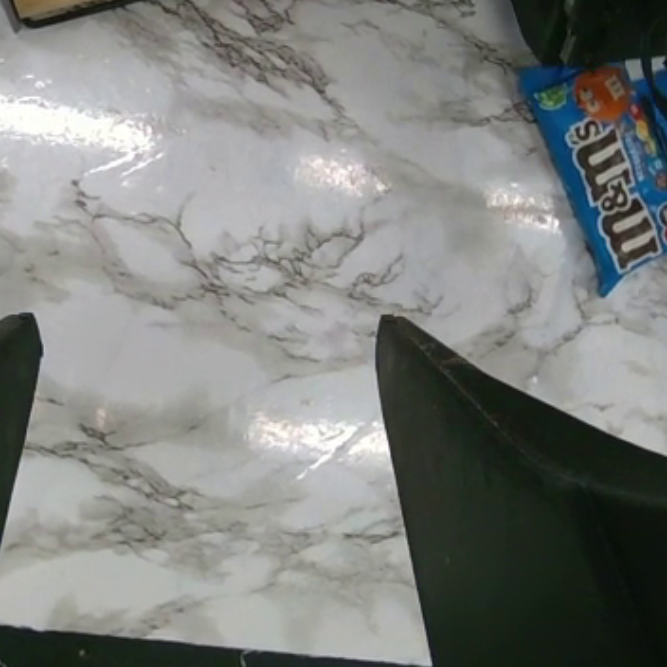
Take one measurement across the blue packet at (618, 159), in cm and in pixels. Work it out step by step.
Actual size: about 5.4 cm
Opposite edges: (563, 182), (658, 144)
Apparent size = sqrt((658 - 563)^2 + (182 - 144)^2) = 102 px
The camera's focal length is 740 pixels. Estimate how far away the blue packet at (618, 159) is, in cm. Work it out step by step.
Distance from the camera = focal length * actual size / apparent size = 740 * 5.4 / 102 = 39.2 cm
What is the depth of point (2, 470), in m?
0.127
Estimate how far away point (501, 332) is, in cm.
40.1
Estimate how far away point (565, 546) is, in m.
0.066
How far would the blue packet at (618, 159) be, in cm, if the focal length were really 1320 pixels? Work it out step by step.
Distance from the camera = focal length * actual size / apparent size = 1320 * 5.4 / 102 = 69.9 cm
